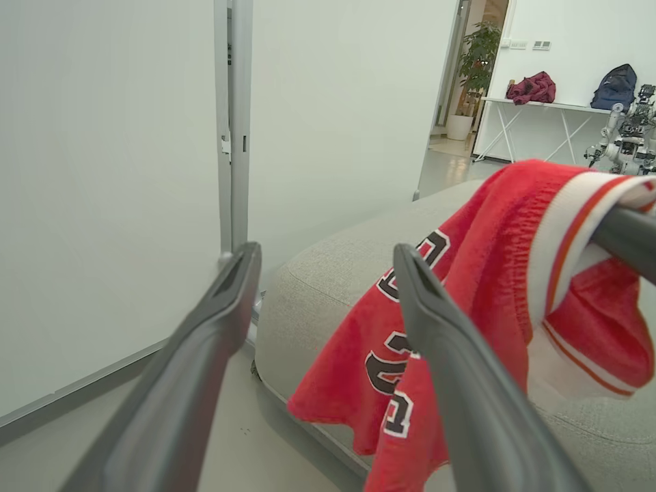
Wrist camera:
Question: please estimate depth for the dark blue backpack
No need to be exact. Answer in a sentence.
Answer: In this image, the depth of the dark blue backpack is roughly 2909 millimeters.

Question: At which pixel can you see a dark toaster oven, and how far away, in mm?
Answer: There isn't a dark toaster oven in this view.

